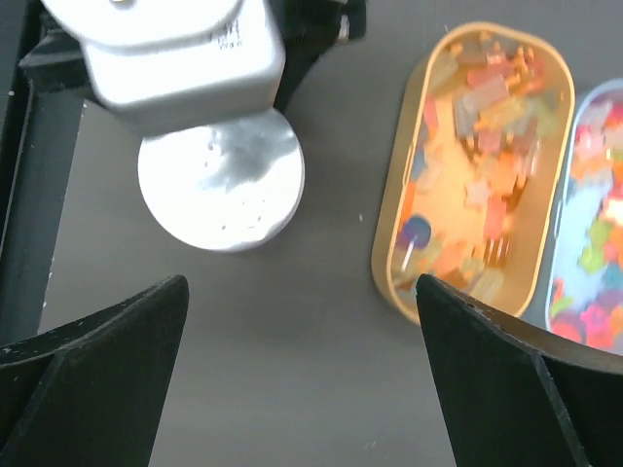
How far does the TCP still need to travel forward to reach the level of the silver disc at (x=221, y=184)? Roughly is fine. That'd be 6 centimetres.
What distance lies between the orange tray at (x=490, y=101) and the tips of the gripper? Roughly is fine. About 20 centimetres straight-line.
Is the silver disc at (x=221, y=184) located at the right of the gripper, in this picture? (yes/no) No
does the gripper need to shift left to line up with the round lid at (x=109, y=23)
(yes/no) Yes
